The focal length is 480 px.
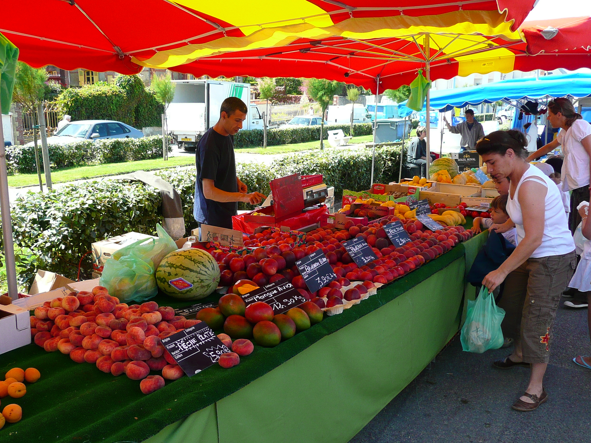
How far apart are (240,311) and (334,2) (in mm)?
2161

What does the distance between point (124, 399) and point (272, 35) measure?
2877mm

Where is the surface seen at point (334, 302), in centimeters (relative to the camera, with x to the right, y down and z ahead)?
(17, 36, 217)

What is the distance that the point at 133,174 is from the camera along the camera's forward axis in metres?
5.97

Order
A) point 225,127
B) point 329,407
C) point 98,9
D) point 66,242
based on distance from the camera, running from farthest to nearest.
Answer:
point 66,242 > point 225,127 > point 98,9 > point 329,407

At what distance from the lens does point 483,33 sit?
330 cm

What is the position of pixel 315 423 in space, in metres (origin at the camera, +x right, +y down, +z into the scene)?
(0.08, 0.85, 2.02)

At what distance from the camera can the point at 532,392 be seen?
122 inches

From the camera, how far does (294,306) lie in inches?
82.8

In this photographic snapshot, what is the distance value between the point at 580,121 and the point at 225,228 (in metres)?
4.20

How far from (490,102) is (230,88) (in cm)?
1138

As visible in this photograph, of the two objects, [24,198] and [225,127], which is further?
[24,198]

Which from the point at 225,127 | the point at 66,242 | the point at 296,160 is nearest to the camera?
the point at 225,127

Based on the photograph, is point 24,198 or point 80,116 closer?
point 24,198

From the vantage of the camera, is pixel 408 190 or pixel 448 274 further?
pixel 408 190

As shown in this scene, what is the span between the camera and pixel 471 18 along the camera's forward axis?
2.95 meters

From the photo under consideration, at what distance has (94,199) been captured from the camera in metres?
4.70

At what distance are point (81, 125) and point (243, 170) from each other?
11400 millimetres

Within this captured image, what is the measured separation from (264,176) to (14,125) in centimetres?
1681

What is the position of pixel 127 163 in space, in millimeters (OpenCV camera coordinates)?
(-5655, -1957, 15717)

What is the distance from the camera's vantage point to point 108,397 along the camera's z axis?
147 centimetres

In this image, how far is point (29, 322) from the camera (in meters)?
1.84

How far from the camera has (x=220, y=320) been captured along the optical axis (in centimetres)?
198
